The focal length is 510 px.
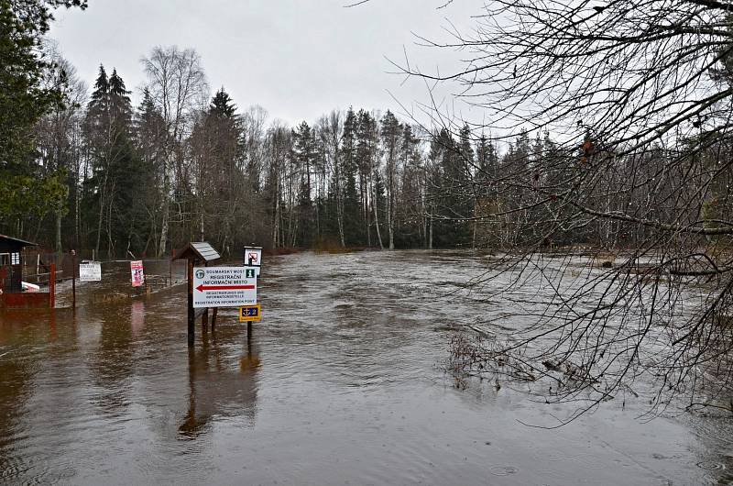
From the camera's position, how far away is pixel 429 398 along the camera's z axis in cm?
718

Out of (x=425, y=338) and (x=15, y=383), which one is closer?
(x=15, y=383)

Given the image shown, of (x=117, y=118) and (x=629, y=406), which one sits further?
(x=117, y=118)

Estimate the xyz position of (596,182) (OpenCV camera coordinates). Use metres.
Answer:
(1.38, -0.36, 3.08)

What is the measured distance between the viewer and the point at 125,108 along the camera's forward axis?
1849 inches

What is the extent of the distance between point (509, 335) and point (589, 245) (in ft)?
26.2

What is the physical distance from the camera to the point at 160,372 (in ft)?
27.1

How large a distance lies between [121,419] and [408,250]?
4645cm

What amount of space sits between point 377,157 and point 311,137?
10.8 m

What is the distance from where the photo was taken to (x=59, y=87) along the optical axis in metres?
13.5

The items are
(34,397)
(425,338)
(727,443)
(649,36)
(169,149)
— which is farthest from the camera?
(169,149)

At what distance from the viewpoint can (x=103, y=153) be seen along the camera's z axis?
130ft

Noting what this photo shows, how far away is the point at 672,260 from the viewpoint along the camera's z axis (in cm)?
310

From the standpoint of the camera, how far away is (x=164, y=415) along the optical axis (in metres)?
6.31

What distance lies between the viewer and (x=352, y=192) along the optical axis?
6025cm

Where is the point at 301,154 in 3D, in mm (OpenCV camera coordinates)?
(-7882, -10788, 62781)

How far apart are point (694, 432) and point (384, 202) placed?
5280 cm

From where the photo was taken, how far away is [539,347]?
34.3 feet

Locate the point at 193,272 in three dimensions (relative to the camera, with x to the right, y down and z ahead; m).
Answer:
(-3.24, 0.56, 9.64)

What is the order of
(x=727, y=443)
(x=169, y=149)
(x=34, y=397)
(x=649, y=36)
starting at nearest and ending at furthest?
1. (x=649, y=36)
2. (x=727, y=443)
3. (x=34, y=397)
4. (x=169, y=149)

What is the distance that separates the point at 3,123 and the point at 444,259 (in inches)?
1159

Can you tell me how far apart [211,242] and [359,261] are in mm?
14244

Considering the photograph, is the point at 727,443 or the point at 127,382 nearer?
the point at 727,443
